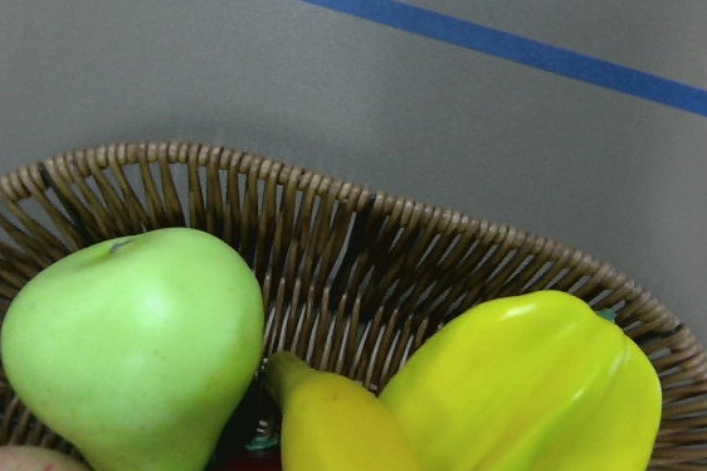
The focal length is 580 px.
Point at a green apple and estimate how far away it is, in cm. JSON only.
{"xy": [132, 343], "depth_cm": 15.1}
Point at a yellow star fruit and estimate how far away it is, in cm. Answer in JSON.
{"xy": [534, 418], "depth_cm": 15.3}
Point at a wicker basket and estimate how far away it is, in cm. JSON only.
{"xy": [332, 204], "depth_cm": 18.4}
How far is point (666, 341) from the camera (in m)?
0.185
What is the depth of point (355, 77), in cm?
22.7
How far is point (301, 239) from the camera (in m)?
0.201
